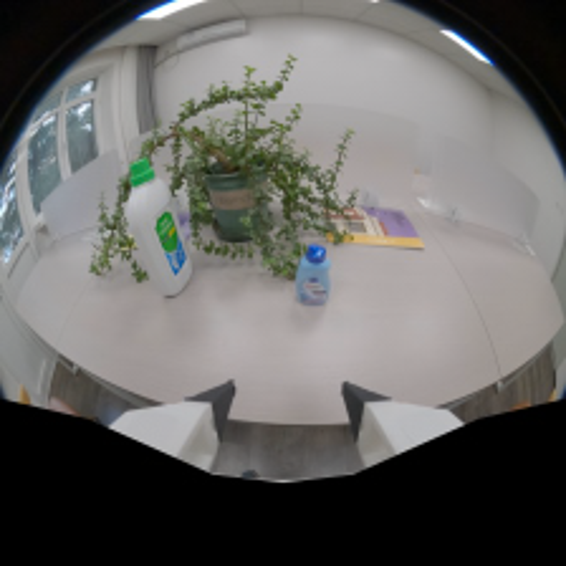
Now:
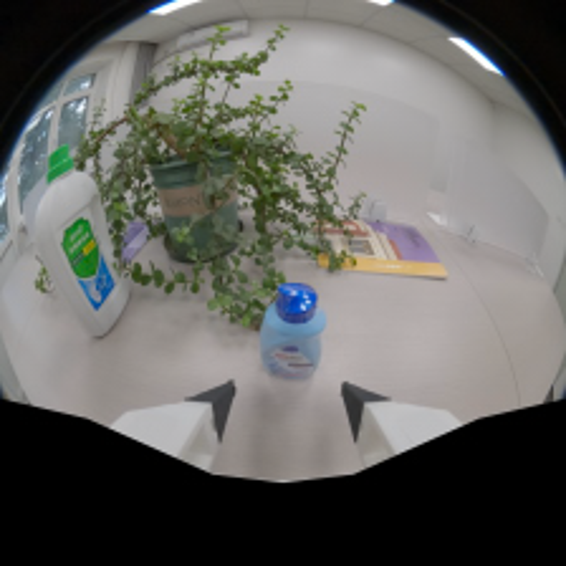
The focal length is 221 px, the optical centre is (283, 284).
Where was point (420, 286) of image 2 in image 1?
[400, 254]
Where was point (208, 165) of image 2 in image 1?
[254, 178]
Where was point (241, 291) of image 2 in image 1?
[280, 256]
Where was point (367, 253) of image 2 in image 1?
[362, 232]
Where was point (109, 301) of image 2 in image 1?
[184, 269]
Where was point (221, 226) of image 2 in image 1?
[266, 216]
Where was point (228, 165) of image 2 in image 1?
[264, 175]
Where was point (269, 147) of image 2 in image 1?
[291, 163]
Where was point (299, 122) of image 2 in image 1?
[308, 136]
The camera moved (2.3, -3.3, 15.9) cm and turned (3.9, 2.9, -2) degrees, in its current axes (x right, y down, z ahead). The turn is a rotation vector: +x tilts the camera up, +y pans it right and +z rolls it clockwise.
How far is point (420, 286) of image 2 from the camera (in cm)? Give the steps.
Same point in image 1: (400, 254)
Lens distortion: too large to triangulate
Estimated depth: about 31.9 cm
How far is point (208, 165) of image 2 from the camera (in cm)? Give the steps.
Same point in image 1: (254, 178)
Lens distortion: too large to triangulate
Estimated depth: about 22.3 cm
